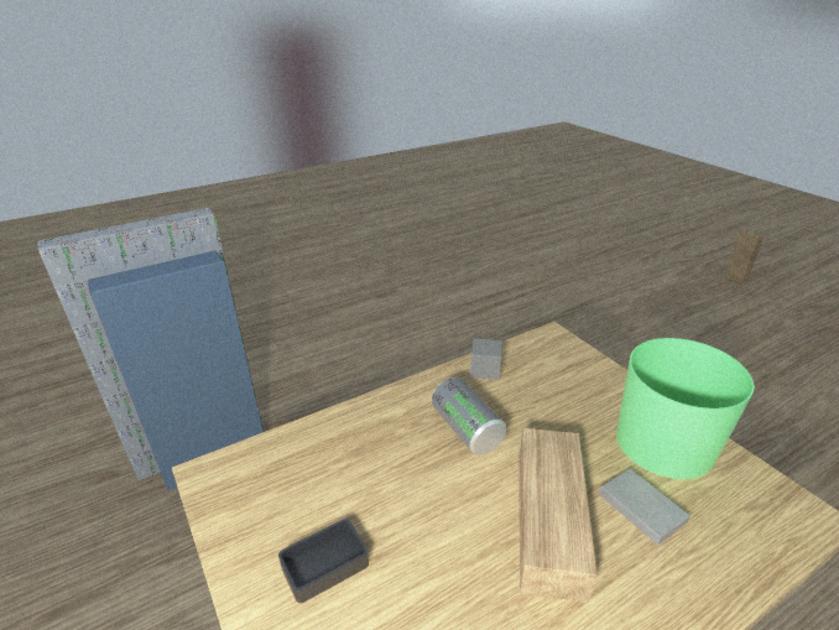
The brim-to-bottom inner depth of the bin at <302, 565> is 2.3 cm.
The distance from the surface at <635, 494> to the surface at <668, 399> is 14.1 cm.
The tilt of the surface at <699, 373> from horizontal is 87°.
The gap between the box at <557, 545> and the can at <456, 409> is 2.6 cm.
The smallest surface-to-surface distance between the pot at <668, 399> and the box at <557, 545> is 7.9 cm.
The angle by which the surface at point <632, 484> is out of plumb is 90°.
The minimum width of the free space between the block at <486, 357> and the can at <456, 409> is 6.9 cm.
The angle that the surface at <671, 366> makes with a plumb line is 3°.
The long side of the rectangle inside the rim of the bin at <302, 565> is 8.9 cm.
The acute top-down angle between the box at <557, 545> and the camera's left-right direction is 82°.
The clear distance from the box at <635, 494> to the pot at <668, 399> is 2.9 cm.
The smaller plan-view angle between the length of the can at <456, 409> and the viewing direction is 29°.
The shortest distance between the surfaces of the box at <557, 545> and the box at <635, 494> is 3.0 cm.
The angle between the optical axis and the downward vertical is 58°.
